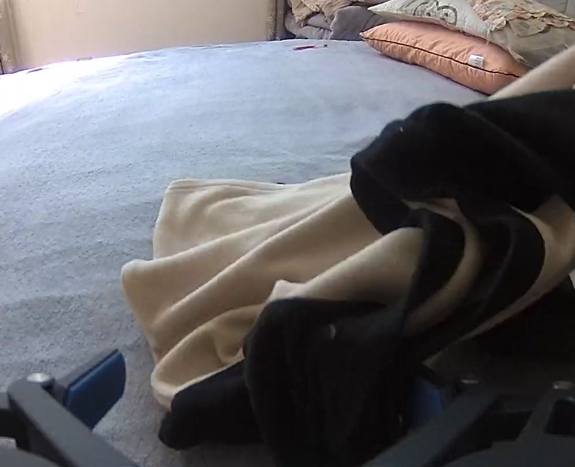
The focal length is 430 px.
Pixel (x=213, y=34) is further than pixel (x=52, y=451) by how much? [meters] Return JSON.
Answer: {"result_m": 2.16}
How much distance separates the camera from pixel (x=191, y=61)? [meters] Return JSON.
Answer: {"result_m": 1.13}
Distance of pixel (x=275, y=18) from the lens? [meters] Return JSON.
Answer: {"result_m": 2.17}
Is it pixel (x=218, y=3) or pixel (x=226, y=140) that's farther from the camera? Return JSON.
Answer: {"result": "pixel (x=218, y=3)"}
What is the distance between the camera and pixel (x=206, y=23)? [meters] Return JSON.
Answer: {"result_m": 2.19}
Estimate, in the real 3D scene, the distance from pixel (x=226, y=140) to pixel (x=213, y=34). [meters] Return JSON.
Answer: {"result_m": 1.95}
